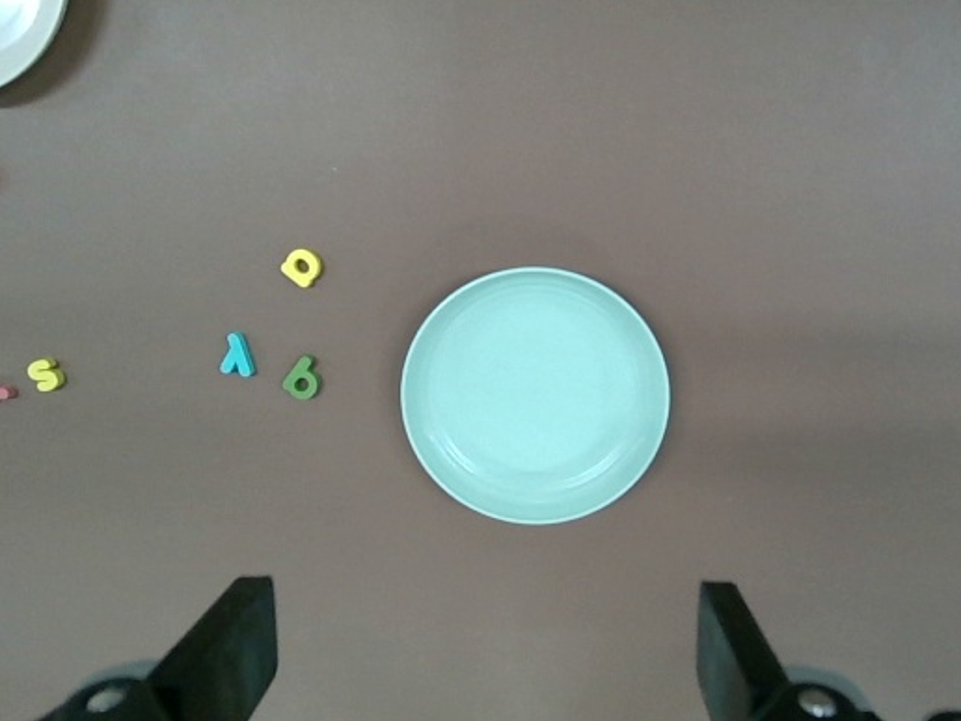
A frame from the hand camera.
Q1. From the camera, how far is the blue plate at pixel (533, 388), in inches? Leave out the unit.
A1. 21.8

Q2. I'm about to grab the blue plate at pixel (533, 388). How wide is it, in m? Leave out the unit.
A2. 0.198

